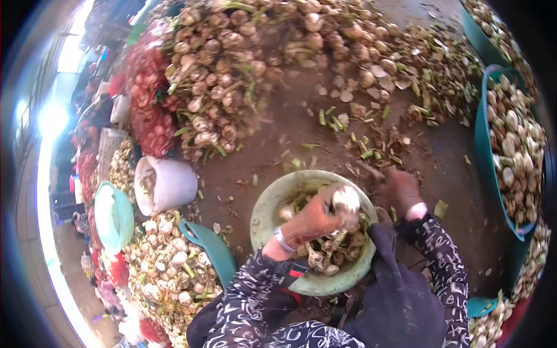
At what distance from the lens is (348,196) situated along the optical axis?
0.924 ft

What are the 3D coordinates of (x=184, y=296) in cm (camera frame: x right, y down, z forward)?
(-33.7, 38.2, 45.4)

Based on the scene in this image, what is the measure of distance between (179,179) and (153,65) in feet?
1.587

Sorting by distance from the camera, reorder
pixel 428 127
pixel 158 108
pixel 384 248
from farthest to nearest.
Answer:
pixel 158 108 > pixel 428 127 > pixel 384 248

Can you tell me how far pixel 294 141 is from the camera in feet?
1.851

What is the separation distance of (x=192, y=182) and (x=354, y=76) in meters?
0.756

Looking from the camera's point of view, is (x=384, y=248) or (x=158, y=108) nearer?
(x=384, y=248)

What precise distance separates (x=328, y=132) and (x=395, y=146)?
0.214 m

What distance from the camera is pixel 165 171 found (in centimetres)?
58.7

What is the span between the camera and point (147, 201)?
656mm

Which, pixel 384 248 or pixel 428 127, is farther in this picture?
pixel 428 127

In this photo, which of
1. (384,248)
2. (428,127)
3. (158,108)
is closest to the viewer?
(384,248)

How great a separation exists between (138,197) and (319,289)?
2.706ft

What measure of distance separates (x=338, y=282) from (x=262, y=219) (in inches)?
11.54

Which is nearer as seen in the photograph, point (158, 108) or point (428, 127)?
point (428, 127)

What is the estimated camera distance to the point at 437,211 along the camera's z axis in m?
0.388

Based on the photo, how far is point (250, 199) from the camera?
64.7 cm

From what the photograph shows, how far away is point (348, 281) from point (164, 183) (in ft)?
2.309

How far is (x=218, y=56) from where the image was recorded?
408 mm

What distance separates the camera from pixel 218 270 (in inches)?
20.40

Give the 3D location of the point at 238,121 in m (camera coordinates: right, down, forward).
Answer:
(-0.150, -0.211, 0.560)

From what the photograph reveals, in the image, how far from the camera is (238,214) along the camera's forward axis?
67.4 centimetres

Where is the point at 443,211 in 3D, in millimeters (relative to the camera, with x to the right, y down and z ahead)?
(496, 85, 383)
